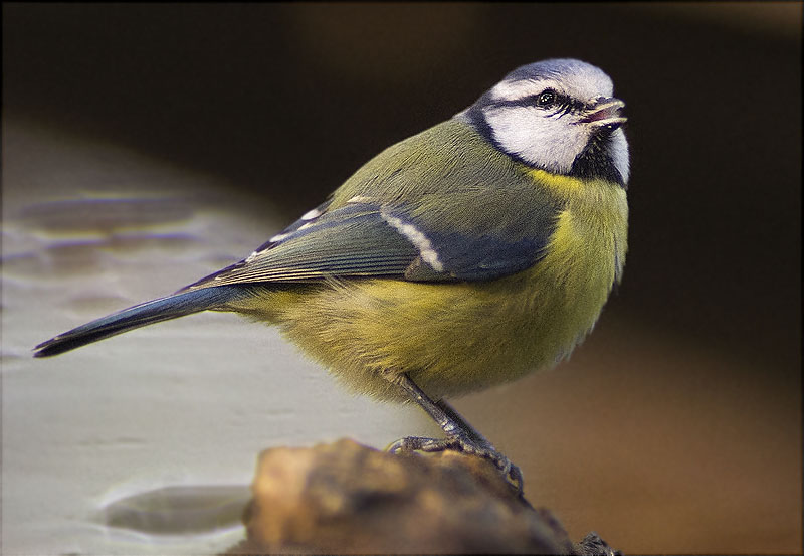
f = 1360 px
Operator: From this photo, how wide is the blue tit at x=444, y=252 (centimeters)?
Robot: 6.4
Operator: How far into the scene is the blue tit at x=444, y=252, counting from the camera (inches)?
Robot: 9.5
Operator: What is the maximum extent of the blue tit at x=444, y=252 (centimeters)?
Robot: 11.0
